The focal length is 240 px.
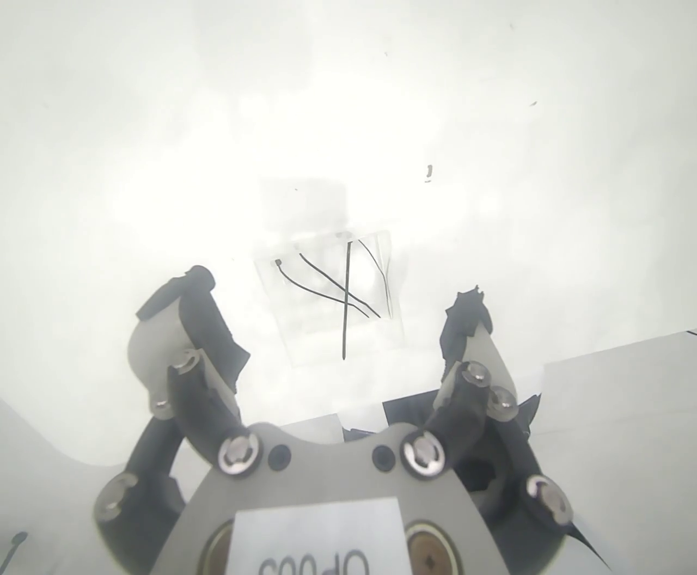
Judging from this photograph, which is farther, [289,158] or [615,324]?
[615,324]

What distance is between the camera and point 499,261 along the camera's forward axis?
0.677 ft

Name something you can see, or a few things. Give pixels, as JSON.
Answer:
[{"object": "zip ties", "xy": [347, 283]}]

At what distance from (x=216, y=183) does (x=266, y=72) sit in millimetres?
81

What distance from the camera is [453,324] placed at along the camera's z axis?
0.108 metres

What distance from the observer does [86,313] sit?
8.91 inches

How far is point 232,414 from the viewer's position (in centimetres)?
7.4

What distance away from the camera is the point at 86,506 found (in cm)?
145.7

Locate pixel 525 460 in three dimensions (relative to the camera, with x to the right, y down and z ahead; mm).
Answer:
(56, 52, 72)

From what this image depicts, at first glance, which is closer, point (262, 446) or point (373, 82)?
point (262, 446)

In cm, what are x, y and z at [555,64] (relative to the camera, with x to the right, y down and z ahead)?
(14.3, -14.4, 15.8)

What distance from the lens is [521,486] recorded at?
6.5 cm

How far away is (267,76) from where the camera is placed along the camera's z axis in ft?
0.527

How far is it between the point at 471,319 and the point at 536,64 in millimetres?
182

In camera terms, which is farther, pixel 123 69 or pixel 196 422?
pixel 123 69

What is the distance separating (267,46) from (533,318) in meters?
0.301

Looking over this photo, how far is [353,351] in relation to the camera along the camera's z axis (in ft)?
0.788

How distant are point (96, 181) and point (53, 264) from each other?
90 mm
